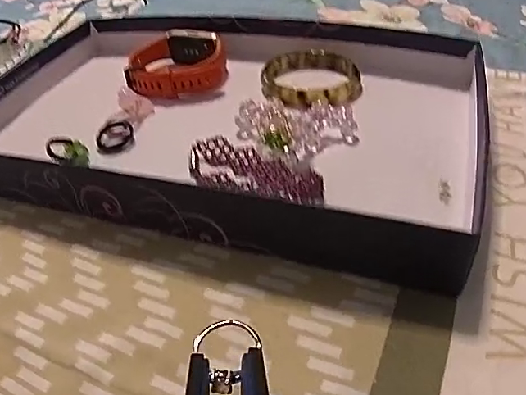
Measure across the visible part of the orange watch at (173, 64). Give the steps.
Real size ≈ 6.5 cm
Opposite edges: (125, 73), (225, 56)
Size in the image = √((225 - 125)² + (73 - 56)²) = 101 px
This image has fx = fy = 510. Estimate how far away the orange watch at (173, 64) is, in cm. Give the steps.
Depth = focal length · real size / size in the image = 510 · 6.5 / 101 = 32.8 cm
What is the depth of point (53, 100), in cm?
33.8
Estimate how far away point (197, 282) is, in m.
0.198
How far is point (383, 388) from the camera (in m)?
0.153
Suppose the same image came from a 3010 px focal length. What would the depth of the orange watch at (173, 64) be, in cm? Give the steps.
Depth = focal length · real size / size in the image = 3010 · 6.5 / 101 = 193.7 cm
